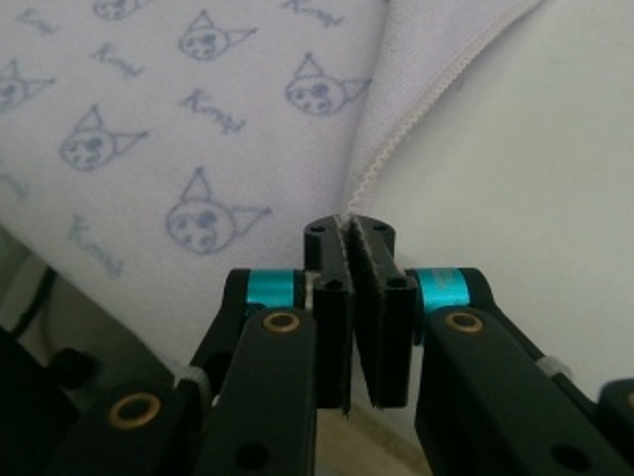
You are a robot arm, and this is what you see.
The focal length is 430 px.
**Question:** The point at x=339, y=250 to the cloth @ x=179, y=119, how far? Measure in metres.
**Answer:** 0.104m.

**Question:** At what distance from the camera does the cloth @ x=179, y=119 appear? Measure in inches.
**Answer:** 6.5in.

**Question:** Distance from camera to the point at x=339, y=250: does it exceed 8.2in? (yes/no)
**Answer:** No.

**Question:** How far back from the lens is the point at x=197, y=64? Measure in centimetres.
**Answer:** 17.4cm.

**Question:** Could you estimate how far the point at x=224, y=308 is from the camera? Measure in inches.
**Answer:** 3.3in.

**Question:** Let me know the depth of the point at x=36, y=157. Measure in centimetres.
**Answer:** 16.3cm.

